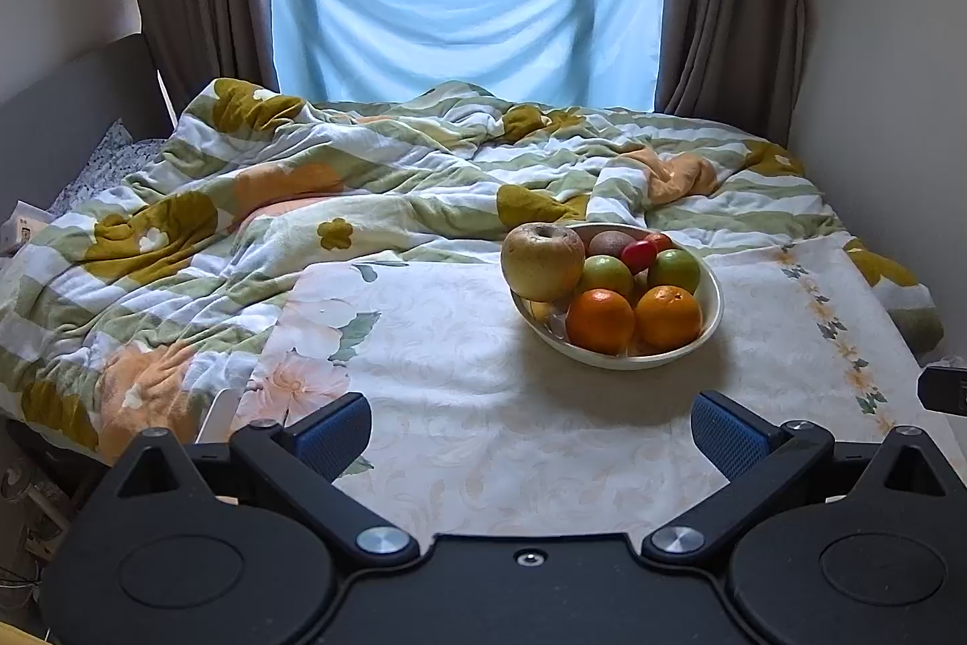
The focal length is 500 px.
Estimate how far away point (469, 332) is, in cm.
43.9
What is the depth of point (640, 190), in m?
0.940
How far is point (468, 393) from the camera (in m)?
0.387
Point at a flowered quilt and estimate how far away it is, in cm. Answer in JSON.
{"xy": [141, 306], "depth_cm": 68.5}
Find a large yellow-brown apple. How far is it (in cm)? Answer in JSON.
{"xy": [543, 257], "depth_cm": 39.4}
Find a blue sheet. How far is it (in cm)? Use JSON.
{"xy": [547, 12], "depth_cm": 142.4}
